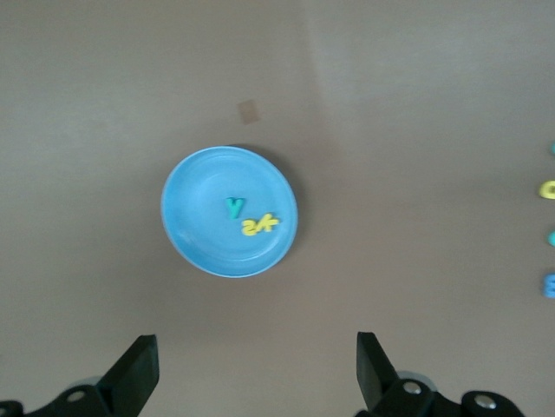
What's the distance between the gripper's fingertips and the blue plate at (205, 238)? Report lengths in cm. Tell me briefly.
Answer: 37.0 cm.
